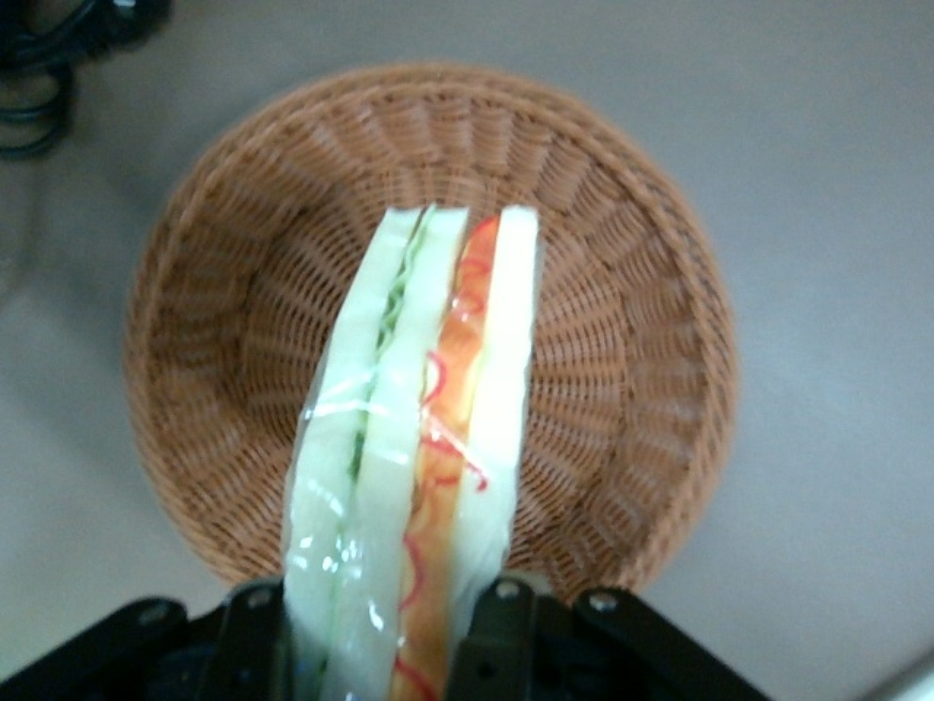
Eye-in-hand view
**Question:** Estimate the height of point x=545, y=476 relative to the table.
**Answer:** 0.6 inches

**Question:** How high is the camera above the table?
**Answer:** 12.5 inches

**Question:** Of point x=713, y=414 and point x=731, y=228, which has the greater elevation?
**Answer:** point x=713, y=414

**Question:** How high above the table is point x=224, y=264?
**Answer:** 1.0 inches

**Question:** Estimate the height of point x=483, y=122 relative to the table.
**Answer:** 1.3 inches

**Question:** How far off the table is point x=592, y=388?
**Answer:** 0.6 inches

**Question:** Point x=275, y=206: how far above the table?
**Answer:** 0.8 inches

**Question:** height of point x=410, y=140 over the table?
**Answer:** 0.9 inches

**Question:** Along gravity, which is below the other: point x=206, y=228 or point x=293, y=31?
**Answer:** point x=293, y=31

